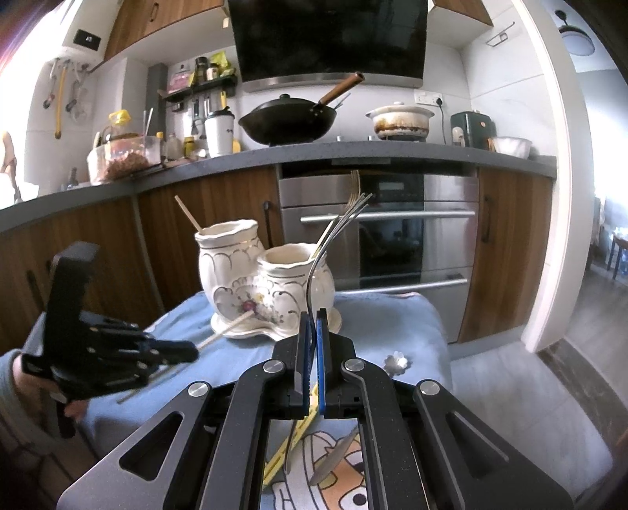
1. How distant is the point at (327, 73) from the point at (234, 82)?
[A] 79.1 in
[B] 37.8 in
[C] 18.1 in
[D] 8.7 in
[C]
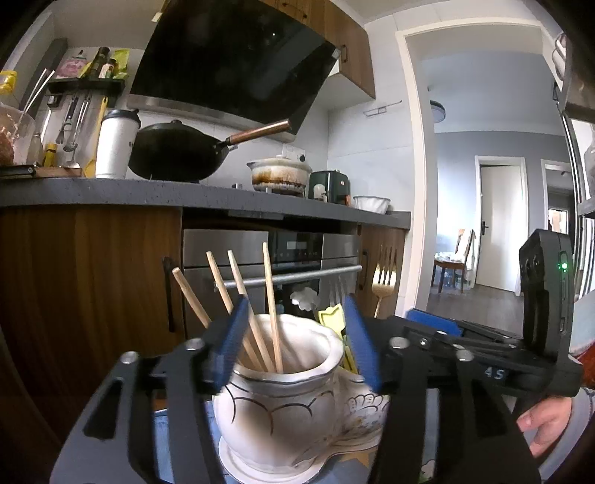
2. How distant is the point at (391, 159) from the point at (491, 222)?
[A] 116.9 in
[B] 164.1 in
[A]
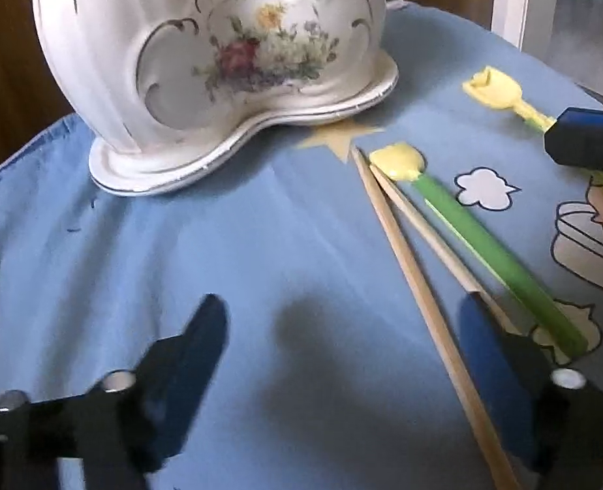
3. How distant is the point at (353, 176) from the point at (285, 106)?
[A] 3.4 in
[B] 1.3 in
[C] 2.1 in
[C]
